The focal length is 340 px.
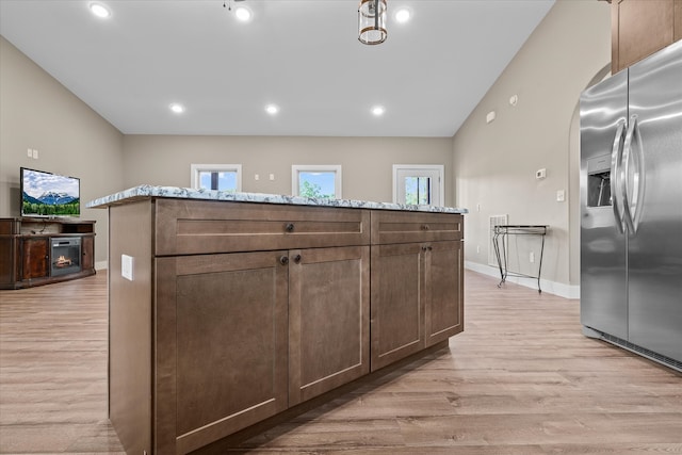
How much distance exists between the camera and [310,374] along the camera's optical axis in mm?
1290

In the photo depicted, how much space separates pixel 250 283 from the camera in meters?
1.11

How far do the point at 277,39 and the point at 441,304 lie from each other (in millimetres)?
3889

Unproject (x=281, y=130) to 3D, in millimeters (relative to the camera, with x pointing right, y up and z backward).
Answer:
(-1209, 1982, -6973)

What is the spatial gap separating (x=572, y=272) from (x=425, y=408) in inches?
116

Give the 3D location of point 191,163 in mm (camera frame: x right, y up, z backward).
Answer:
(-3120, 1333, -7109)

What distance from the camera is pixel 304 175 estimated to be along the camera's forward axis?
7.37 m

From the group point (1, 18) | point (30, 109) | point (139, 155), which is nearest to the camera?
point (1, 18)

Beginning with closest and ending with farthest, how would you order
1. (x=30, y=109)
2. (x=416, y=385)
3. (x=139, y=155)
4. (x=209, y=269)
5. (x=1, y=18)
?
(x=209, y=269), (x=416, y=385), (x=1, y=18), (x=30, y=109), (x=139, y=155)

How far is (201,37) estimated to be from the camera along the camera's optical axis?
4.19 meters

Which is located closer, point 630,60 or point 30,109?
point 630,60

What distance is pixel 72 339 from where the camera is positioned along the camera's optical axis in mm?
2297

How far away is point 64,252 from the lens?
4.79 metres

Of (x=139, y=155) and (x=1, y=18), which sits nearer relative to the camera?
(x=1, y=18)

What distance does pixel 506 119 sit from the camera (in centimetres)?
486

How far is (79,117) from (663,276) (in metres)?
7.40

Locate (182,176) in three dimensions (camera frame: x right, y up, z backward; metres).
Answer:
(-3.30, 1.07, -7.12)

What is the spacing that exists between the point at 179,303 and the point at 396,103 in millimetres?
5733

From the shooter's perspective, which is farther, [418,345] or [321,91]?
[321,91]

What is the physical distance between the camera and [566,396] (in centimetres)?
152

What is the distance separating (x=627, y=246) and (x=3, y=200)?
6.24 metres

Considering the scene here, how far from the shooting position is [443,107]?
19.9 ft

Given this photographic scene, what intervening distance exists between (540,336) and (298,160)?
229 inches
